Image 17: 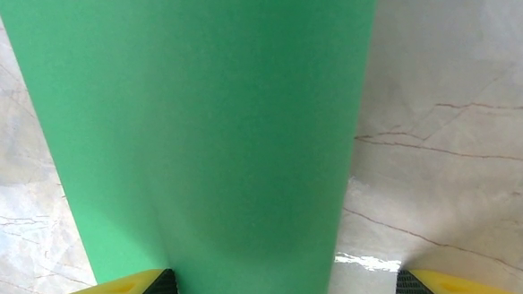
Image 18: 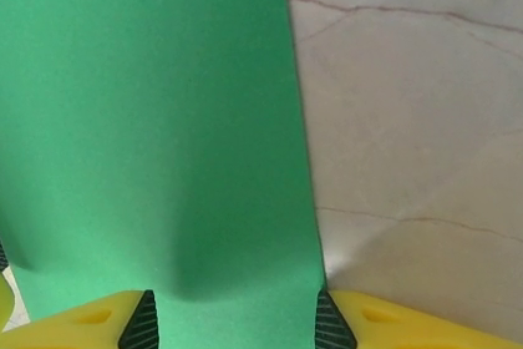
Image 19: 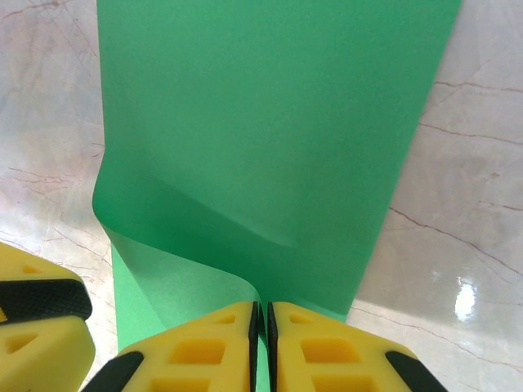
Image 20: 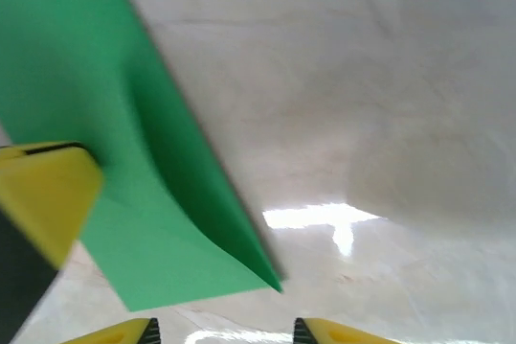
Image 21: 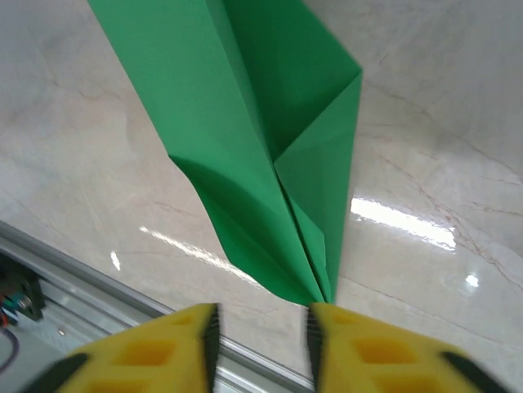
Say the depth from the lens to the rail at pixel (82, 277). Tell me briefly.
Roughly 28.9cm from the viewpoint.
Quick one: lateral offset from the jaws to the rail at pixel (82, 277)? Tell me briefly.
Around 16.1cm to the left.
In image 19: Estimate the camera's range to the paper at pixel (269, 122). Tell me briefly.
Around 8.9cm.
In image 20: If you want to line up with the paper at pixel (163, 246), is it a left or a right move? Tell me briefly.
Left.
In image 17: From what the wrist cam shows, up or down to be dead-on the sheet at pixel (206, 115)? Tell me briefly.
Direction: up.
